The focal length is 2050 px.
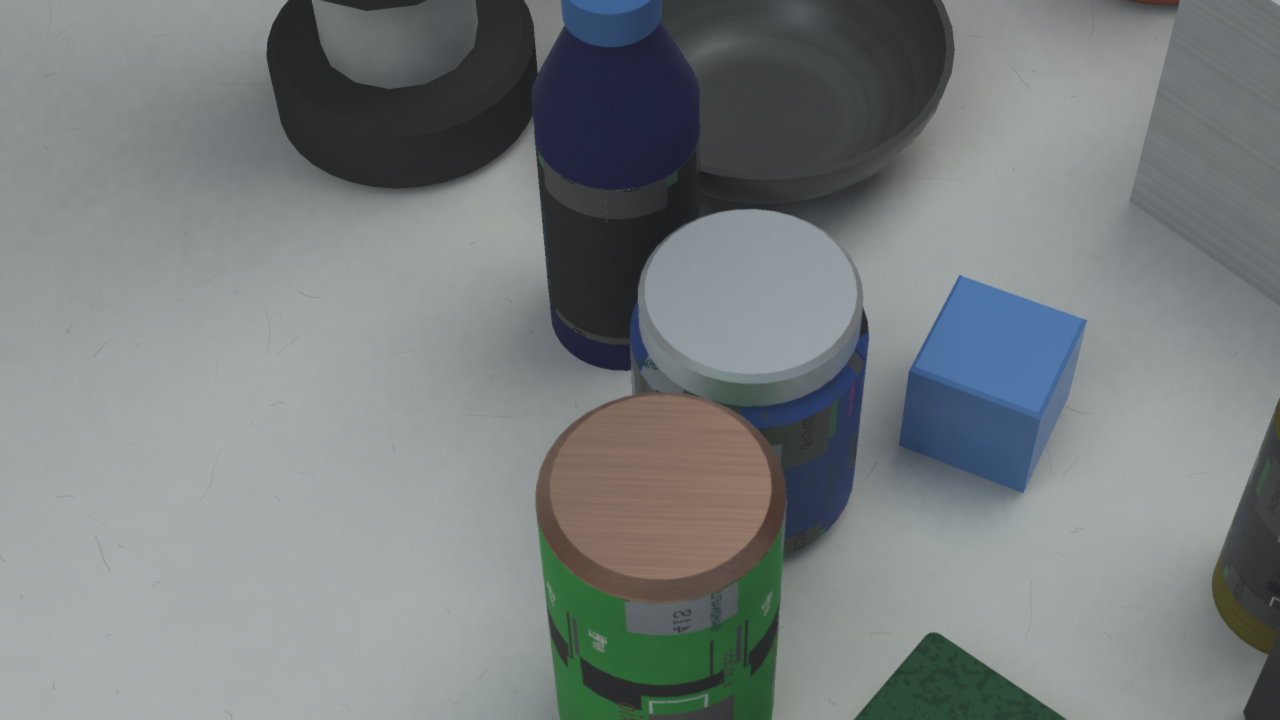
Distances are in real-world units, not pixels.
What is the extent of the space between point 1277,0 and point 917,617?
8.84 inches

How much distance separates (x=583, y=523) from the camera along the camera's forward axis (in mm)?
530

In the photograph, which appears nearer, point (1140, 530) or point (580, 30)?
point (580, 30)

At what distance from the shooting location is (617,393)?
707 millimetres

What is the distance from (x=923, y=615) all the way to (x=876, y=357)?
0.10 m

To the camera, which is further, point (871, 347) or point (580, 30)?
point (871, 347)

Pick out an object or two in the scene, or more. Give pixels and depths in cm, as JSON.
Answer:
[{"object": "can", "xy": [662, 561], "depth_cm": 52.3}, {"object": "block", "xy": [990, 382], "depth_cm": 65.1}]

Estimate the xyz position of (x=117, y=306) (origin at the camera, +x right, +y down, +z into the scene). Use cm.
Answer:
(-18.7, -1.9, 73.5)

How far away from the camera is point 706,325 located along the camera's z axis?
598 mm

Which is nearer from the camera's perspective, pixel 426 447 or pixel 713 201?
pixel 426 447

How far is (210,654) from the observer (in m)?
0.65

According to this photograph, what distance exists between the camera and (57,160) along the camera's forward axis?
779 mm

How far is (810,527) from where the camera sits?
65.3cm

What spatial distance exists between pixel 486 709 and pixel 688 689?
99mm

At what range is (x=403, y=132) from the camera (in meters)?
0.74

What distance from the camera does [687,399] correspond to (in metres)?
0.55

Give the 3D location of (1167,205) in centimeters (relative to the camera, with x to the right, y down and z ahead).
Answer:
(19.0, -5.6, 74.0)

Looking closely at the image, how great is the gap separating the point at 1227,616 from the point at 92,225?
42.3 centimetres
